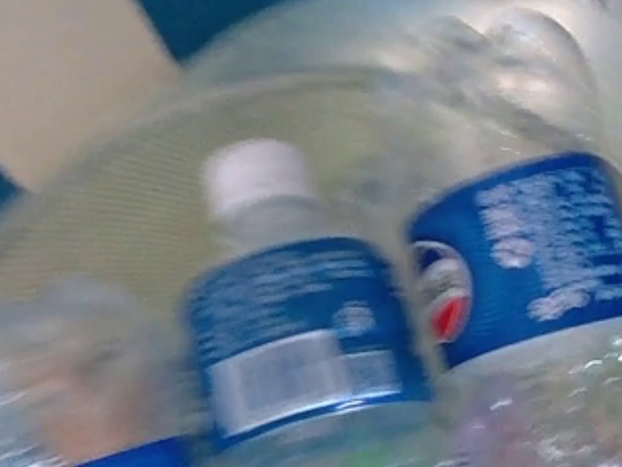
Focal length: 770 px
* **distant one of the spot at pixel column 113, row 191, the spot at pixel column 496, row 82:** The spot at pixel column 113, row 191.
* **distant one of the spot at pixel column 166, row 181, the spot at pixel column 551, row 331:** The spot at pixel column 166, row 181.
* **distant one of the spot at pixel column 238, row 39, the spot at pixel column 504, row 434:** The spot at pixel column 238, row 39.
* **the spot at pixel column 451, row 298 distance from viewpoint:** 19 centimeters.
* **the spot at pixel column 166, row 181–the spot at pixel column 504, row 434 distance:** 17 centimeters.
